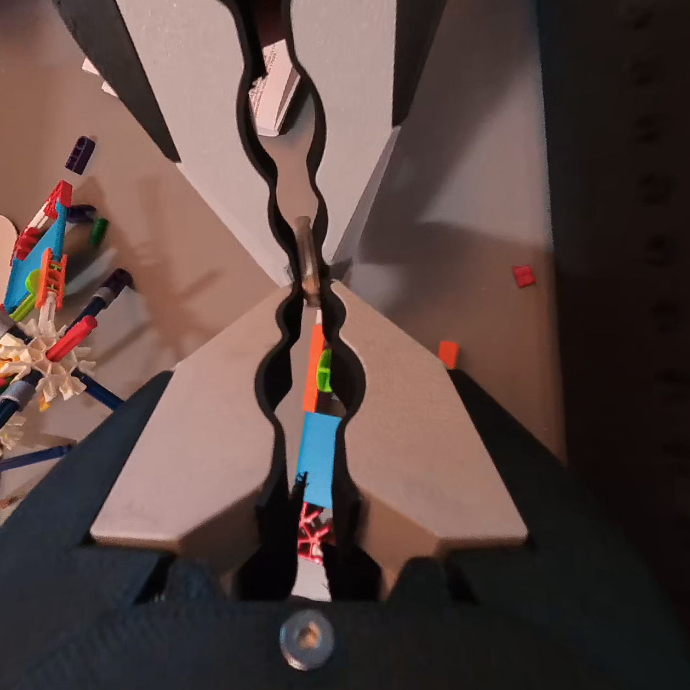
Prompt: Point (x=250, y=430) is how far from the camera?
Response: 0.080 m

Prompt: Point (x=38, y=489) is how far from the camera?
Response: 0.067 m

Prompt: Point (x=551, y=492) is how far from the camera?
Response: 0.073 m

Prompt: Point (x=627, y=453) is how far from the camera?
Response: 0.150 m

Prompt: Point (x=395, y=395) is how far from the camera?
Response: 0.089 m

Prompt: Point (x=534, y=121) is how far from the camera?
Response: 0.192 m

